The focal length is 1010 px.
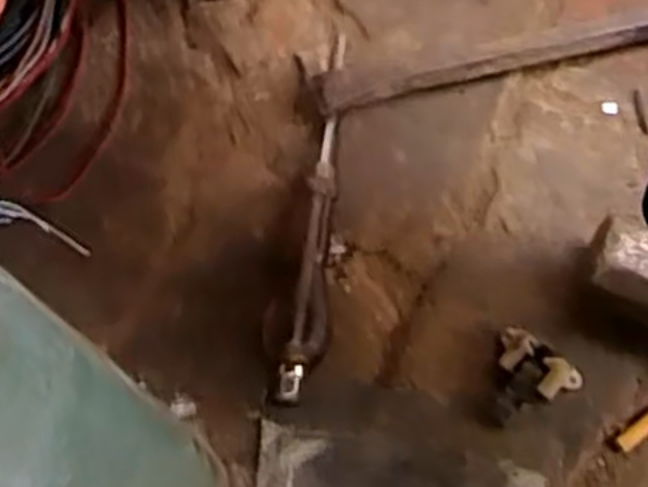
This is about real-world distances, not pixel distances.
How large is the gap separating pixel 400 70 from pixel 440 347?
5.90 inches

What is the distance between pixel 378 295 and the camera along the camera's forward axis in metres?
0.512

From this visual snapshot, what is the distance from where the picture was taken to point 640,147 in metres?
0.540

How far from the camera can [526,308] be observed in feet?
1.647

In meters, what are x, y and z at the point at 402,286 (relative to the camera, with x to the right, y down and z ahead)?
(0.039, 0.021, 0.513)

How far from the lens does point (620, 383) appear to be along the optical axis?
0.486 meters

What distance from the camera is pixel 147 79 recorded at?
21.97 inches

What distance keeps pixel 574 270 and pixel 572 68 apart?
122mm

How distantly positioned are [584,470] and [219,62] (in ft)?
0.942

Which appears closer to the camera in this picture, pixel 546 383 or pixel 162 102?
pixel 546 383

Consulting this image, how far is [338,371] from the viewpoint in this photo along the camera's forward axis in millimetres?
492

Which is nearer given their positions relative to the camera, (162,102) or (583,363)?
(583,363)

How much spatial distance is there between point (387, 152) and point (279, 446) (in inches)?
6.68

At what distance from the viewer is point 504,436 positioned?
1.542 ft

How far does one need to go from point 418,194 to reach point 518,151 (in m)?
0.058

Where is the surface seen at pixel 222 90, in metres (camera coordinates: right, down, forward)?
(-0.057, -0.085, 0.559)

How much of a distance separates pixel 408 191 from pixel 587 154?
9.5cm

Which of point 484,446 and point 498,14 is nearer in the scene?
point 484,446

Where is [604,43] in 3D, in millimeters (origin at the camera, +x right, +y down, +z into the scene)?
(152, -108, 554)

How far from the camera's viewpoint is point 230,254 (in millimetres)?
518

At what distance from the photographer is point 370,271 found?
1.702 feet
